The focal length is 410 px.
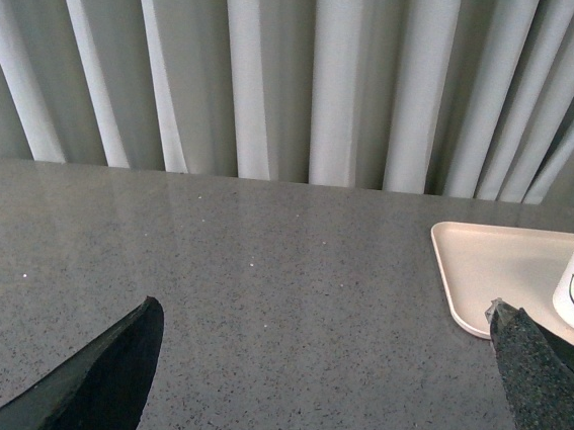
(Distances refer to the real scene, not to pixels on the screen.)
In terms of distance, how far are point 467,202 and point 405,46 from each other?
0.270 meters

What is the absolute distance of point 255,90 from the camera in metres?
0.629

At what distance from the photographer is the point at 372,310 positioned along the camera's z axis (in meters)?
0.437

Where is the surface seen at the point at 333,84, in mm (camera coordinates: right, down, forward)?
(70, -195, 610)

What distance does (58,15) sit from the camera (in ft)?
2.122

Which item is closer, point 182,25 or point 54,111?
point 182,25

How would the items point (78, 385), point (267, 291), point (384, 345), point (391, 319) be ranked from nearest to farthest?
point (78, 385) < point (384, 345) < point (391, 319) < point (267, 291)

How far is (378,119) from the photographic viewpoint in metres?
0.666

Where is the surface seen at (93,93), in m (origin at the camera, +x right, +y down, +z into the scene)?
(-0.324, -0.203, 0.679)

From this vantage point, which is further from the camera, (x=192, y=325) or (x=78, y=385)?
(x=192, y=325)

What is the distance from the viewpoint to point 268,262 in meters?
0.509

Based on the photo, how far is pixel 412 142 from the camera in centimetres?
64.0

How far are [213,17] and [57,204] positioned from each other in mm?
380

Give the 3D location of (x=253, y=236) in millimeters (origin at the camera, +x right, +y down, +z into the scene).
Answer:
(-47, 30, 564)

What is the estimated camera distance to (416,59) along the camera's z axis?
57.5cm

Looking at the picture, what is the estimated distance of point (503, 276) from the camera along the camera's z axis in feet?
1.622

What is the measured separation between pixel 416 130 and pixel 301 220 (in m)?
0.228

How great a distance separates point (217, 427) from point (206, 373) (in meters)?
0.055

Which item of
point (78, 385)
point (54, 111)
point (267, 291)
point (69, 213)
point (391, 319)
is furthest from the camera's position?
point (54, 111)

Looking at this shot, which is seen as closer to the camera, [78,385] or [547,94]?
[78,385]

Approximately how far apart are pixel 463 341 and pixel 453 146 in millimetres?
367

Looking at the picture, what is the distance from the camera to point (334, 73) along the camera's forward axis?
0.600 m

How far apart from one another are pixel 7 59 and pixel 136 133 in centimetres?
22.5
